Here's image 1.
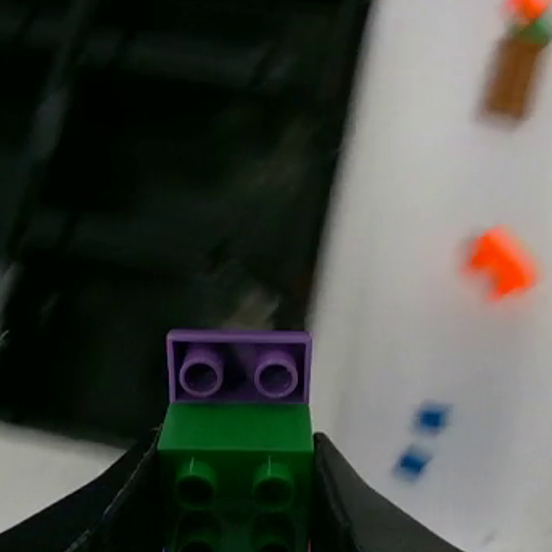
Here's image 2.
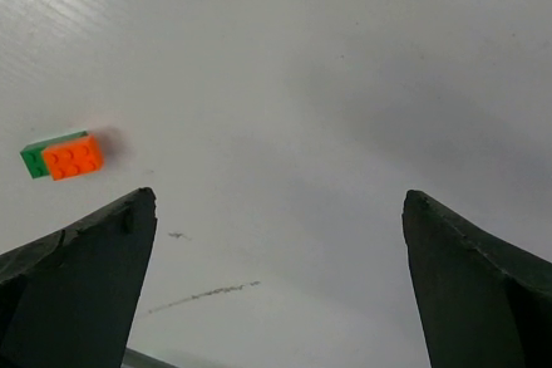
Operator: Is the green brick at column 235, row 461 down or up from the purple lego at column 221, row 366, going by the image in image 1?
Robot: down
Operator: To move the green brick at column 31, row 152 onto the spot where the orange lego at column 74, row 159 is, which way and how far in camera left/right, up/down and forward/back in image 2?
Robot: right 2.5 centimeters; down 0.3 centimeters; back 0.7 centimeters
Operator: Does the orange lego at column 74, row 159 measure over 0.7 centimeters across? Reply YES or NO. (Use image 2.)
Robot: YES
